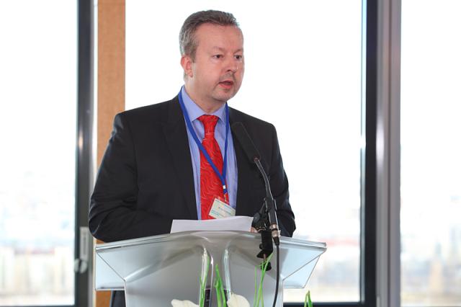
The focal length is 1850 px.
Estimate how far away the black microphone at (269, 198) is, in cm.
415.3
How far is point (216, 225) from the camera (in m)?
4.115
